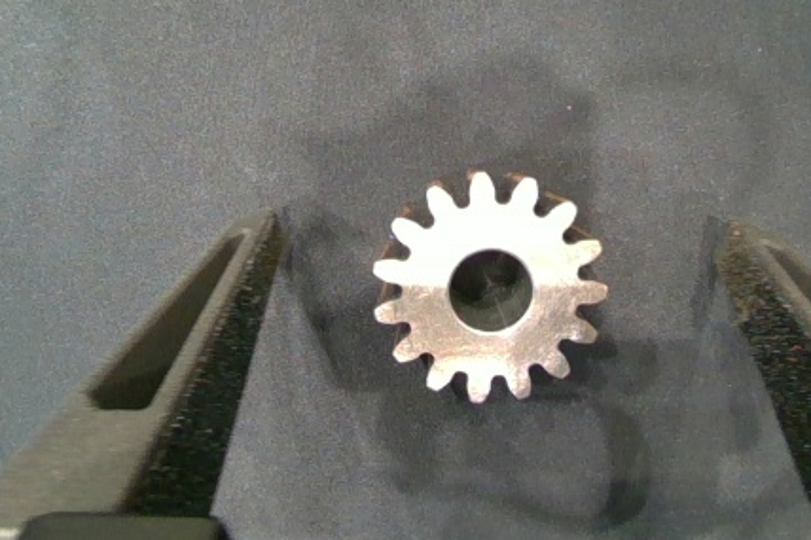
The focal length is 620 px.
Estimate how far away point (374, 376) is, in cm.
14.0
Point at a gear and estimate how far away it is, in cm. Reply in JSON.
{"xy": [493, 290], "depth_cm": 13.1}
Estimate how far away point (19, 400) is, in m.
0.137
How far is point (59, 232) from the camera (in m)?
0.132
